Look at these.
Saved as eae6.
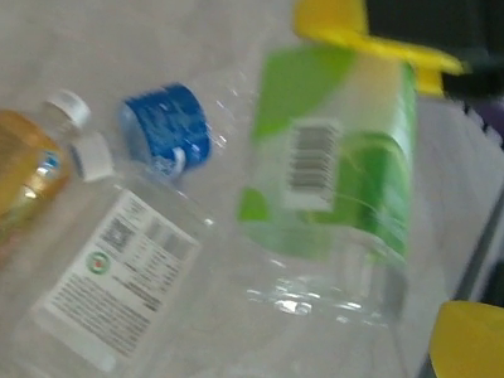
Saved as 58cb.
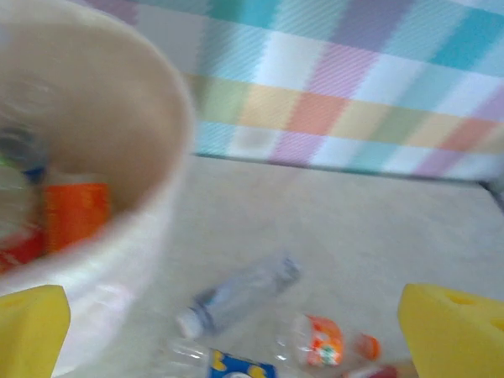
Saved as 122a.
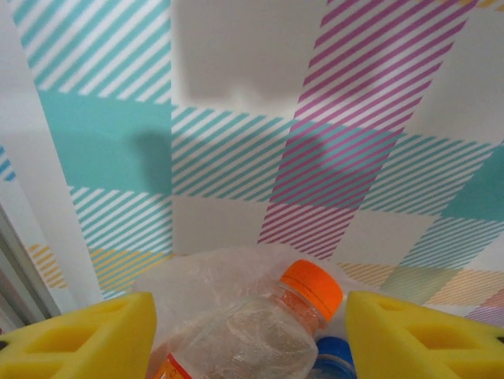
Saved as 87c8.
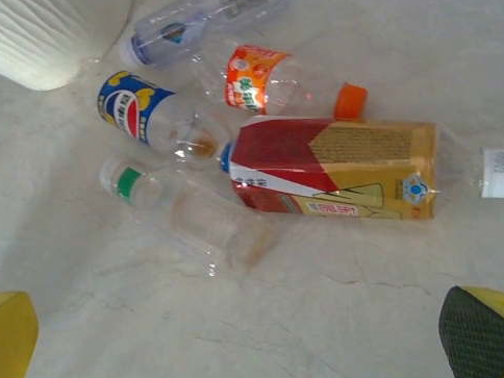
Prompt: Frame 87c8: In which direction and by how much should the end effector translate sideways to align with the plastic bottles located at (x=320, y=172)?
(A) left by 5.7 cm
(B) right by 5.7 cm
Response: (B) right by 5.7 cm

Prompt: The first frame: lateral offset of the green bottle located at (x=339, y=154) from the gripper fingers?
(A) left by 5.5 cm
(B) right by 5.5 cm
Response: (B) right by 5.5 cm

